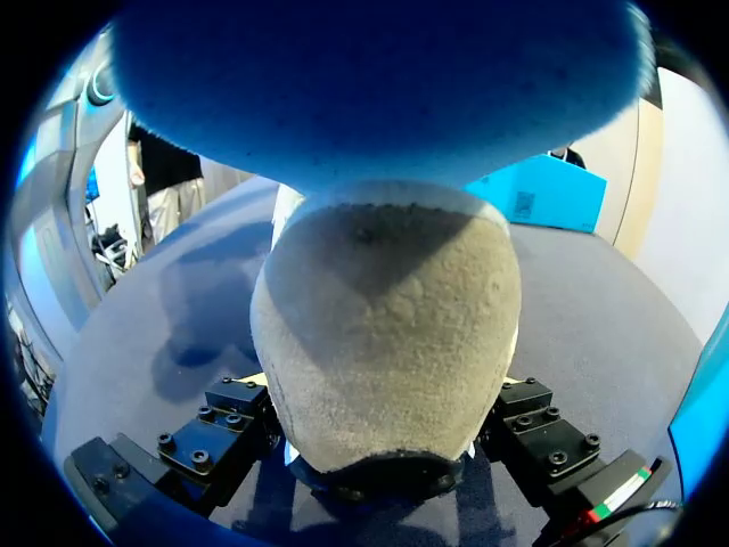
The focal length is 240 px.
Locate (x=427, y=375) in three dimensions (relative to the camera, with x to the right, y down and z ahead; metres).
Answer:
(0.011, 0.022, 0.052)

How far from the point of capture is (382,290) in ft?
0.171

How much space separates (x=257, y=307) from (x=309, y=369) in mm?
23

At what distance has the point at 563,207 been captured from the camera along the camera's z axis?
363 mm

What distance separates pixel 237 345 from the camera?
0.150m

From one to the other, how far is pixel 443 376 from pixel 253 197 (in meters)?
0.575

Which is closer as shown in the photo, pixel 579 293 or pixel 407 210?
pixel 407 210

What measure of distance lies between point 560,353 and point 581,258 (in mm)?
251

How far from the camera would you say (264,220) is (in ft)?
1.158

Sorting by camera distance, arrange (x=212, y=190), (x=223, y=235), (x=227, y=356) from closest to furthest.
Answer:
(x=227, y=356), (x=223, y=235), (x=212, y=190)

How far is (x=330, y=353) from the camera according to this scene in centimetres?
5.3

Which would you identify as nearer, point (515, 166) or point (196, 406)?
point (196, 406)

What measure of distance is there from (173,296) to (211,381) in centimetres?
13.7

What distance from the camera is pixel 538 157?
0.307 metres

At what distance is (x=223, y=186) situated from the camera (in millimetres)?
1617

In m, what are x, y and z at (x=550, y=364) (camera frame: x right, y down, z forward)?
(0.129, 0.063, 0.140)

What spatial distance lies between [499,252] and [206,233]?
16.74 inches

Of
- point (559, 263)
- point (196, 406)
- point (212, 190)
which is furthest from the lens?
point (212, 190)

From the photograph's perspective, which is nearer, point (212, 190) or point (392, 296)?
point (392, 296)

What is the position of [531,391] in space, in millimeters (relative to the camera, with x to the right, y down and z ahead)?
(54, 40, 67)

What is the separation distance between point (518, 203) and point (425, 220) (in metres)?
0.402

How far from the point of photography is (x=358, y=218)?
0.055 metres

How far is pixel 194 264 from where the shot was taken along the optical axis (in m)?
0.240
